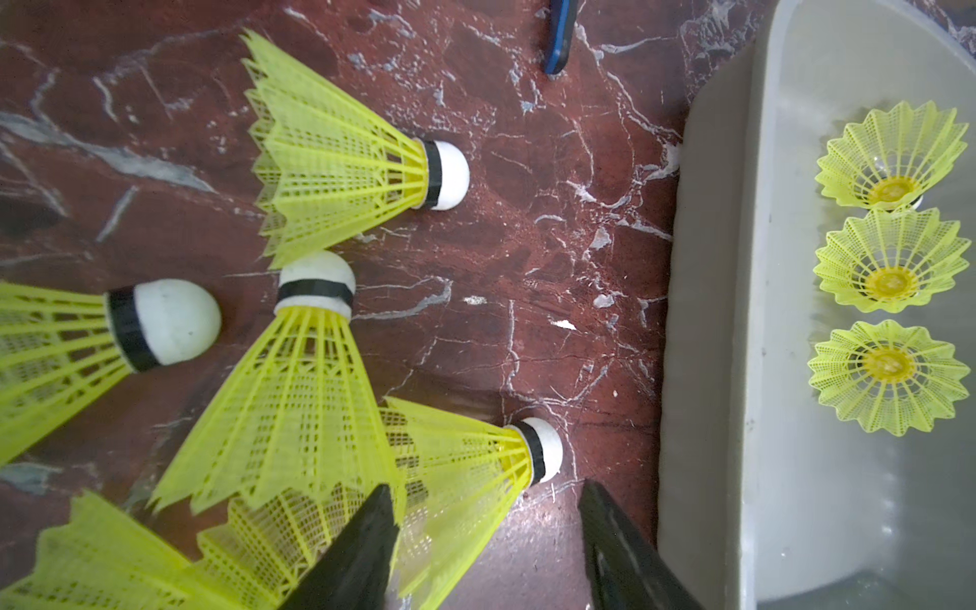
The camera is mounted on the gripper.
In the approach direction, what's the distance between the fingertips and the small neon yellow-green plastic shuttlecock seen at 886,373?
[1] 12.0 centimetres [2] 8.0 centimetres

1

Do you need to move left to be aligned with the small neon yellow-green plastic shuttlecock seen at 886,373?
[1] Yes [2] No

2

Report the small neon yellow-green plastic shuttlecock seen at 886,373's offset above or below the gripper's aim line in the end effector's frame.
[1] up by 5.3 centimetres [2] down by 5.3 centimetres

2

